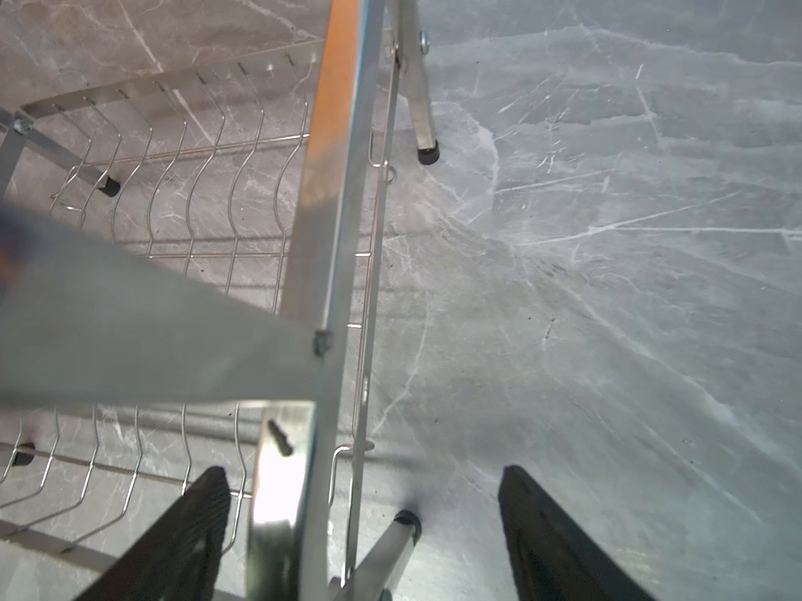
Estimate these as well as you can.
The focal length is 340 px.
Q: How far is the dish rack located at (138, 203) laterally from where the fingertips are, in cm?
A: 22.3 cm left
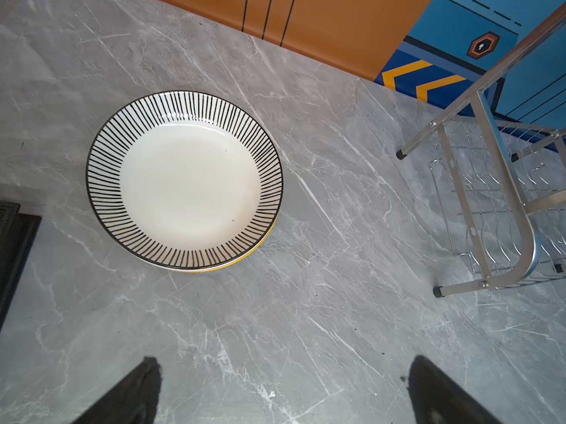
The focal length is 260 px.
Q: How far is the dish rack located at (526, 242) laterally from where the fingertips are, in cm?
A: 26.4 cm right
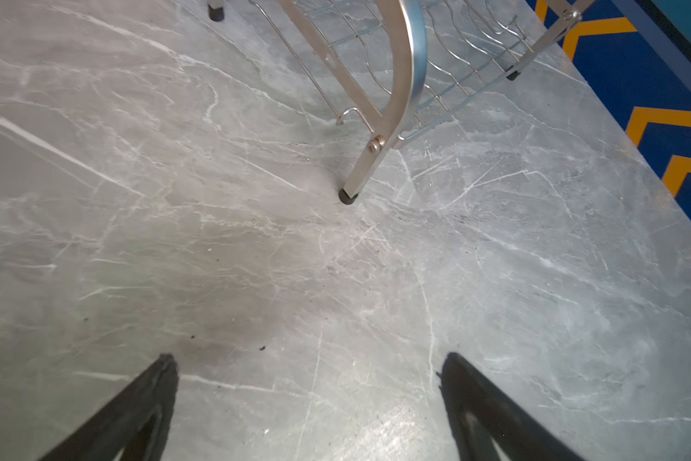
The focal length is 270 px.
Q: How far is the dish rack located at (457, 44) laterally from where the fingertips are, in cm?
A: 19.8 cm right
